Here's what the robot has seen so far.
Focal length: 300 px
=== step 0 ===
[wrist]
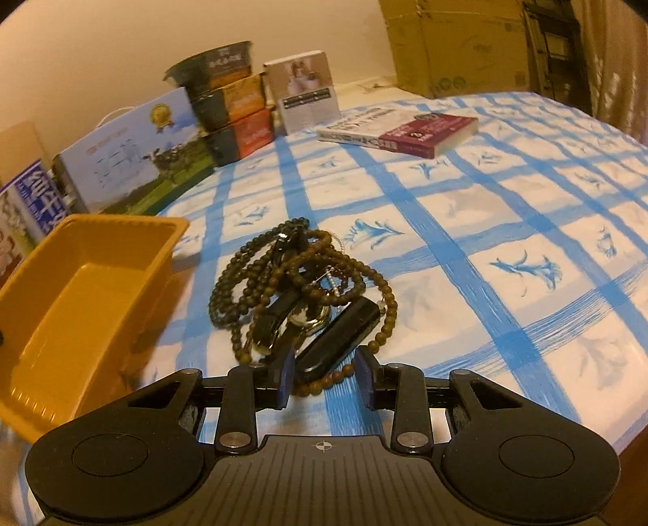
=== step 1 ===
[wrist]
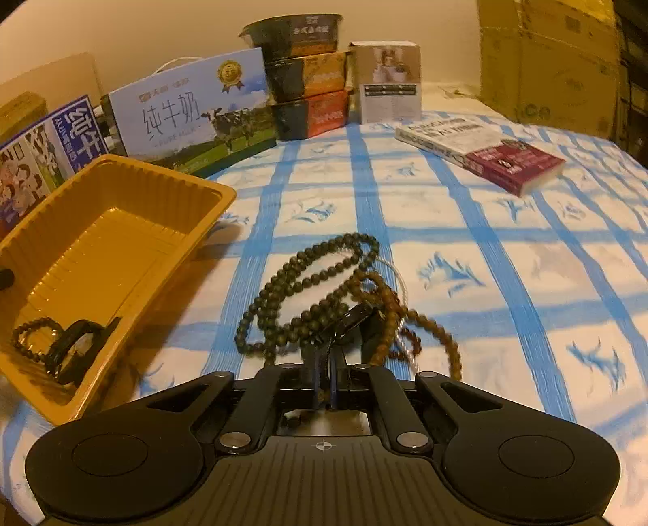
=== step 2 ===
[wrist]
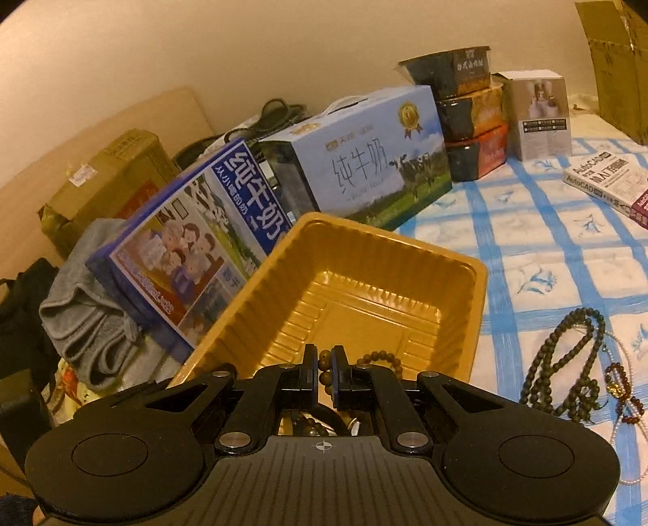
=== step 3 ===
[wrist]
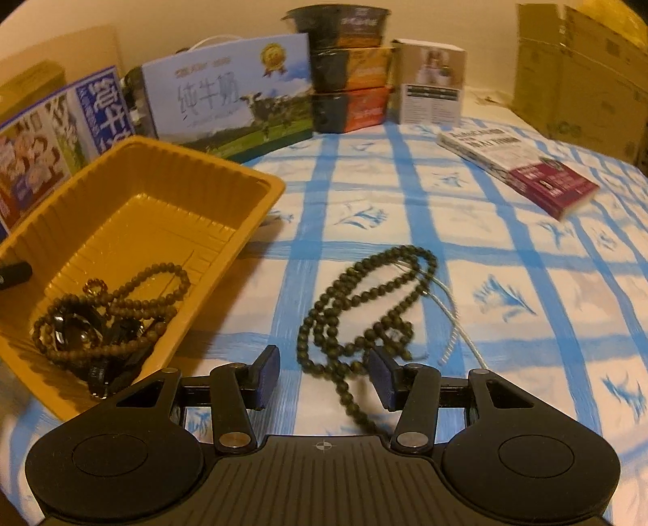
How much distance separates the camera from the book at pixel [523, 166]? ~374 mm
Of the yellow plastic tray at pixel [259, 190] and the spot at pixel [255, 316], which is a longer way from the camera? The yellow plastic tray at pixel [259, 190]
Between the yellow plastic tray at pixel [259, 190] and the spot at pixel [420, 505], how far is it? ~285 mm
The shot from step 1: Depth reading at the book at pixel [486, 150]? ~396 mm
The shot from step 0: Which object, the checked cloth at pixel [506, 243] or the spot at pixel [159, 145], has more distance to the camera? The spot at pixel [159, 145]
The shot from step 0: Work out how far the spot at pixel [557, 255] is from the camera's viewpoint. ~212 mm
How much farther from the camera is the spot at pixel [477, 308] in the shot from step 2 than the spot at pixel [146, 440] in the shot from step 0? 197 mm
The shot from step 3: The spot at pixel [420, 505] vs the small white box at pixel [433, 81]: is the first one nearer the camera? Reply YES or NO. YES
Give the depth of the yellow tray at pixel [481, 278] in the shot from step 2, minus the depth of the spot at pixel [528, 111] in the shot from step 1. -302 mm
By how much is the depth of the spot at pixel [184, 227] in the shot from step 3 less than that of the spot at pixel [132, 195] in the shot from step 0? 140 mm
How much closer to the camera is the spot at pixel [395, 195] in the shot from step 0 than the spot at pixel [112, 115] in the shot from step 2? 467 mm
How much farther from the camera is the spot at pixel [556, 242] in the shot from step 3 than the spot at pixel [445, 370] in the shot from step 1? 92 mm
